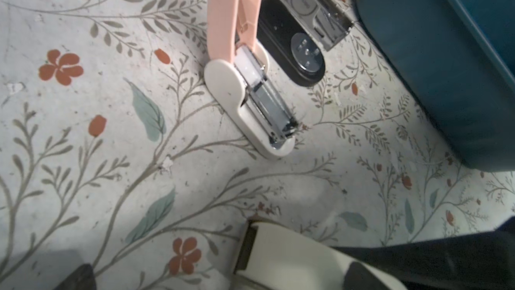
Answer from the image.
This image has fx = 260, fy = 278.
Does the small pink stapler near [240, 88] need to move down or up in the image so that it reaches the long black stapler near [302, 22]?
up
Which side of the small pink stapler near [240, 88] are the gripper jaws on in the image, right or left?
left
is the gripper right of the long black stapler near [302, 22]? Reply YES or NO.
NO
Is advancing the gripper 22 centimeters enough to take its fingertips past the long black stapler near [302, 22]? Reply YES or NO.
YES
